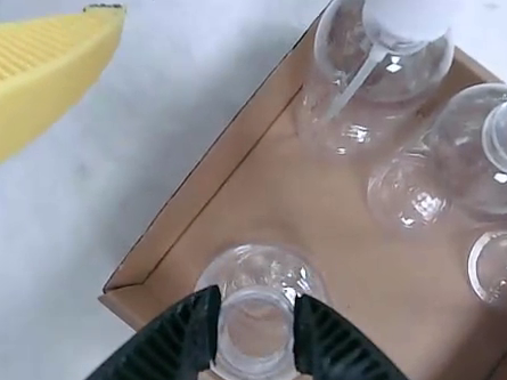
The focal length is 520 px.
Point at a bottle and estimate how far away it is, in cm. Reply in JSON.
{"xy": [384, 48], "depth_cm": 14.3}
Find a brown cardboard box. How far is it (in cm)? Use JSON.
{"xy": [496, 373], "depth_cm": 23.1}
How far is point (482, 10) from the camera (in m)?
0.258
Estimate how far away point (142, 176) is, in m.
0.248
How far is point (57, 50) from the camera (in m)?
0.133
